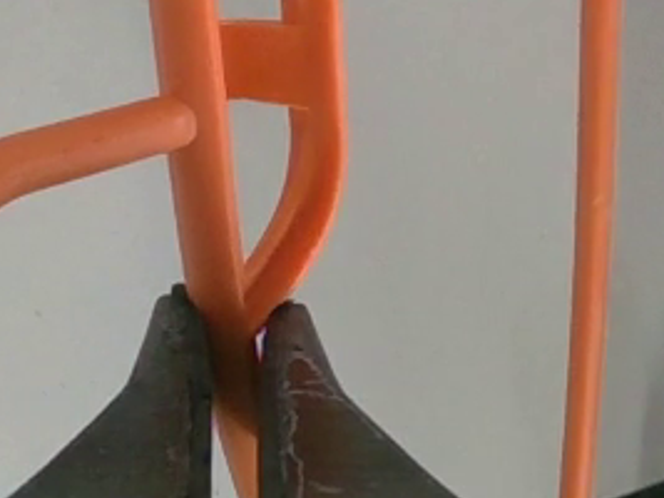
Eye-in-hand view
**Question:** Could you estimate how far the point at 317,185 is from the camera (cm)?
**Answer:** approx. 14.4 centimetres

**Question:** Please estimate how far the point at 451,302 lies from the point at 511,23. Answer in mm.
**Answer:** approx. 118 millimetres

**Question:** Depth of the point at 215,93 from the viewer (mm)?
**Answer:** approx. 122 millimetres

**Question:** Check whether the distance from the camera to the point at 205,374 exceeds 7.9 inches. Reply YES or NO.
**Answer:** NO

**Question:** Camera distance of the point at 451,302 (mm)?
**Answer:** approx. 453 millimetres

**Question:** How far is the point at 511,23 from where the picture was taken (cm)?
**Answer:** approx. 44.6 centimetres

